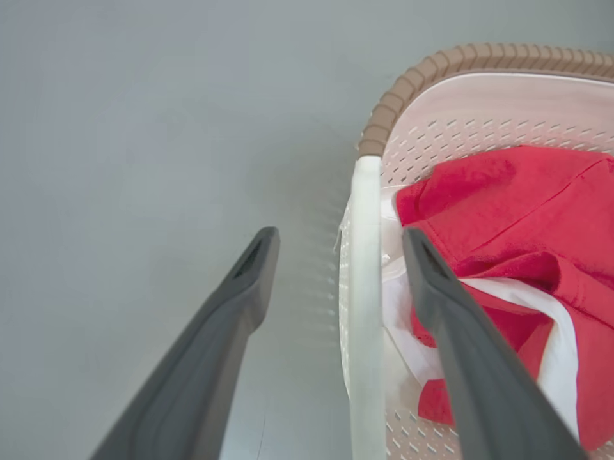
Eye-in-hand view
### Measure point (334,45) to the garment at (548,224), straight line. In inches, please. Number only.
10

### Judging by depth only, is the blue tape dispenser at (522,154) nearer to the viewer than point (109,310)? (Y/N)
No blue tape dispenser in this image.

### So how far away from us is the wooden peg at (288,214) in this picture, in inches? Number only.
No wooden peg in view.

